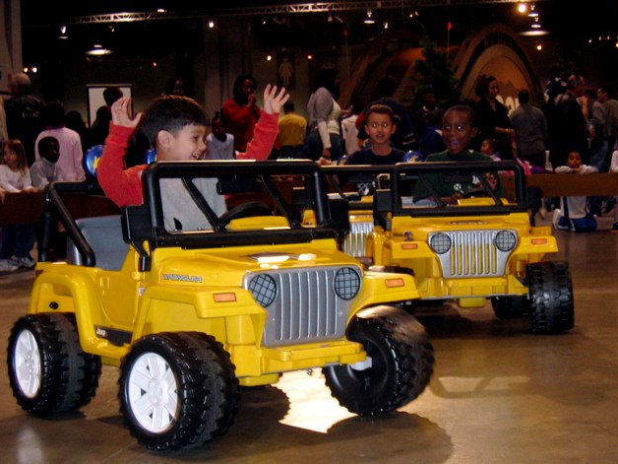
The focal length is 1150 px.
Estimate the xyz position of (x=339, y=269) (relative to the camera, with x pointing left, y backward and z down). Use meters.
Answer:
(-0.14, -5.04, 0.16)

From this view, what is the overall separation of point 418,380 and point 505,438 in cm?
46

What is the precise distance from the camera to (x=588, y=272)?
11.3 m

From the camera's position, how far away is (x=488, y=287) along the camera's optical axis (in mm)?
7630

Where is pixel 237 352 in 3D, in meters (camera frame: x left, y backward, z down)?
(0.30, -4.88, 0.51)

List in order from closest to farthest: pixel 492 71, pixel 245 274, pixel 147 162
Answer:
1. pixel 245 274
2. pixel 147 162
3. pixel 492 71

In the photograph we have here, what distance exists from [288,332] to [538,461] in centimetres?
117

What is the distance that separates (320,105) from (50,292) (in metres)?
9.98

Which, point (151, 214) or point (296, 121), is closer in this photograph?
point (151, 214)

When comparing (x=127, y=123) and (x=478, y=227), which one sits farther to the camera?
(x=478, y=227)

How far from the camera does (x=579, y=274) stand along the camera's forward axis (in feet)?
36.8

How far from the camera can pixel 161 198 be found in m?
5.48

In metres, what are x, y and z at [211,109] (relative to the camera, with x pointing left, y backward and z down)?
(2.83, -33.19, -3.53)

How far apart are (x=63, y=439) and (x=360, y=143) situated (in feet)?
36.2

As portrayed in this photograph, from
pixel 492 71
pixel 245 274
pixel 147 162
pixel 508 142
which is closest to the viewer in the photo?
pixel 245 274

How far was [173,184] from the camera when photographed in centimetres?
571

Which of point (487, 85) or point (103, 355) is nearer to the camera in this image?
point (103, 355)

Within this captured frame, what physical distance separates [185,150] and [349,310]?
131 cm

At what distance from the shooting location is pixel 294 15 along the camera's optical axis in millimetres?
33125

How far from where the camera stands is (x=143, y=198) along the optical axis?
5.35 metres

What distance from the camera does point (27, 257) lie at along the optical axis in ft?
44.5

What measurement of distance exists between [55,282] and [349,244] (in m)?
3.73

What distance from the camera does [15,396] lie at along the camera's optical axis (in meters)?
5.69
